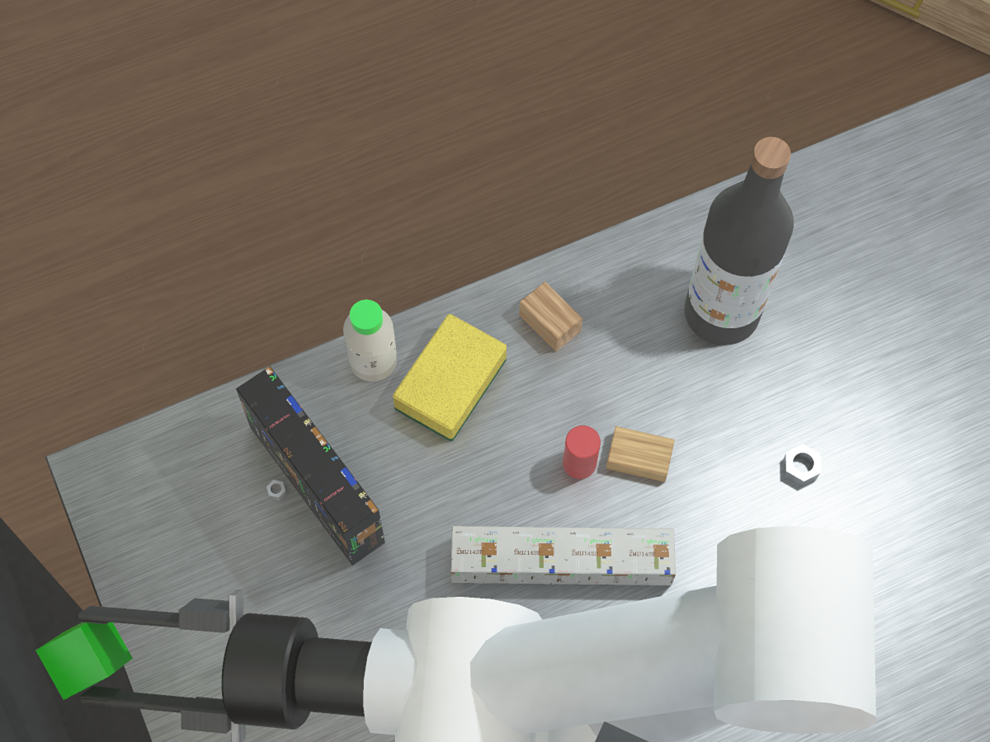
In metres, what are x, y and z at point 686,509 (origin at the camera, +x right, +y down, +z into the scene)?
(0.181, 0.131, 1.509)

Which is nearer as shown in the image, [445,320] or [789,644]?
[789,644]

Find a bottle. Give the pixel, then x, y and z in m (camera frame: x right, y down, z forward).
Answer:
[370, 341], at (-0.116, -0.027, 1.487)

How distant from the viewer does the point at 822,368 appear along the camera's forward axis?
156.8 centimetres

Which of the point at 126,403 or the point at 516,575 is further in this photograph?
the point at 126,403

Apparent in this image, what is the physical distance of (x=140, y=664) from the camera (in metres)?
1.45

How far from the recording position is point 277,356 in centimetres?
235.5

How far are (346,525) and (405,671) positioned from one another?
10.25 inches

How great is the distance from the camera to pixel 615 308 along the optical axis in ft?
5.22

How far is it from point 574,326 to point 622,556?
0.778 ft

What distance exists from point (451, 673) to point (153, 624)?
24.4 cm

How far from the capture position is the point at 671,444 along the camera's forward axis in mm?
1514

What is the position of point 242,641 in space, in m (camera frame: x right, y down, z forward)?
(-0.187, 0.201, 1.189)

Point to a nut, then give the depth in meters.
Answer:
(804, 455), 1.521 meters

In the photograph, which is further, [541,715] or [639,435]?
[639,435]

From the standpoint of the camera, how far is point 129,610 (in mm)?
1243

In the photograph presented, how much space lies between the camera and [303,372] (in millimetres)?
1563

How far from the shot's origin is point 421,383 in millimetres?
1522

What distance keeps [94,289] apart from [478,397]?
1046mm
